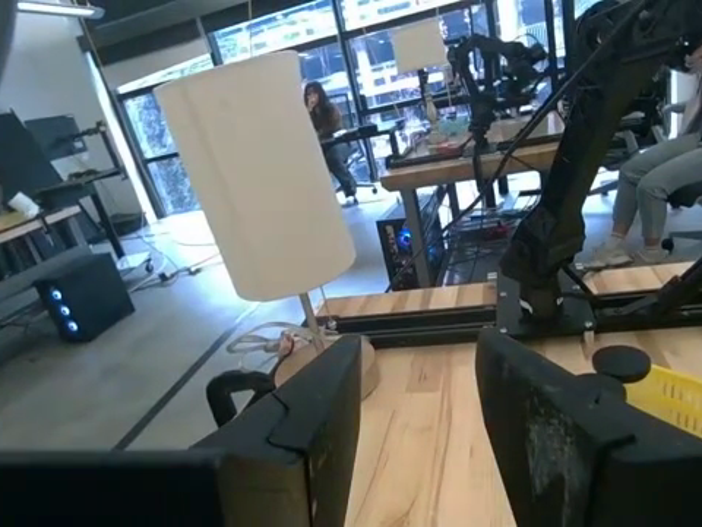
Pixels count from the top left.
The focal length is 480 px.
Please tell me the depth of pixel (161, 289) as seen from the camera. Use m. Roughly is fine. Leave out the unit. 4.1
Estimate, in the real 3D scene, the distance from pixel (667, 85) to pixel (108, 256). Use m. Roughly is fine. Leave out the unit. 3.7
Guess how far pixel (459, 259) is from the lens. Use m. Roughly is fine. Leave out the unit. 2.6
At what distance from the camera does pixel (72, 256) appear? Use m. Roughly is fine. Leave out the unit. 3.6
